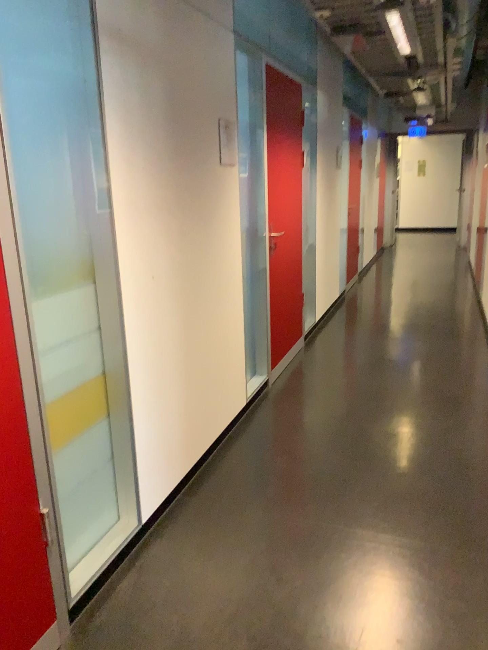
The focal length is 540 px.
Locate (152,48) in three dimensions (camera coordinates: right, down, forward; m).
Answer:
(-0.34, -1.02, 2.05)

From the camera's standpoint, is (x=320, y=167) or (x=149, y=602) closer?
(x=149, y=602)

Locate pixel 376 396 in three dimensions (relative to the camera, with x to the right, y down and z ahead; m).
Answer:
(0.89, 0.52, 3.61)

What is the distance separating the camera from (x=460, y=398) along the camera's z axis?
3.50 m

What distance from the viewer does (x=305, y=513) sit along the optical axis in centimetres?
238

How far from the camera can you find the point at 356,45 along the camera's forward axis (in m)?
3.82

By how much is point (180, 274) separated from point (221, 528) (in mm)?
1105

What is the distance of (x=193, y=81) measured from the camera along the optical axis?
95.3 inches

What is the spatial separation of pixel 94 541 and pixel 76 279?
1.00 meters

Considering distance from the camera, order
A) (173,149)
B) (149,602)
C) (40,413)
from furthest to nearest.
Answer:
1. (173,149)
2. (149,602)
3. (40,413)

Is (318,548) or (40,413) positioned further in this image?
(318,548)

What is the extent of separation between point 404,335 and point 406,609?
3366 millimetres

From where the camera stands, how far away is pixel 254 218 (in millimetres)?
3479

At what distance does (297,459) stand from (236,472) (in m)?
0.34

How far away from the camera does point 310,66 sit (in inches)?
169

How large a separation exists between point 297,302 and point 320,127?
1.54m

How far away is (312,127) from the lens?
4.45 metres

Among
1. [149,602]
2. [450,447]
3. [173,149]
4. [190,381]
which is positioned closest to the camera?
[149,602]

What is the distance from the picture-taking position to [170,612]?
1.85 meters

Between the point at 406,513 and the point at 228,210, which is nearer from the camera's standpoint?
the point at 406,513

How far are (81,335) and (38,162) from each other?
1.96 feet

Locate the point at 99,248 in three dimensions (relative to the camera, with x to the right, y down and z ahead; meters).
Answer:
(-0.51, -0.24, 1.91)

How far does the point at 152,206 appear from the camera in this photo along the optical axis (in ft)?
6.88
